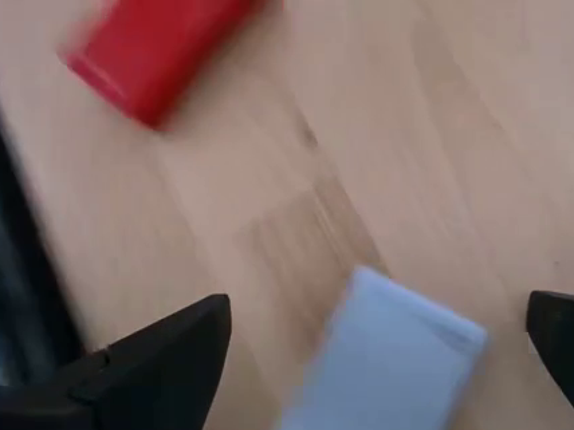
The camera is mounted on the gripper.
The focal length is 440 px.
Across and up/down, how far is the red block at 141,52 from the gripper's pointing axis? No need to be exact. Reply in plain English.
The alignment correction needed for the red block at 141,52 in the gripper frame is 0.07m to the left and 0.06m up.
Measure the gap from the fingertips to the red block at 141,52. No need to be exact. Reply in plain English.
From the end effector fingertips to the red block at 141,52 it is 0.10m.
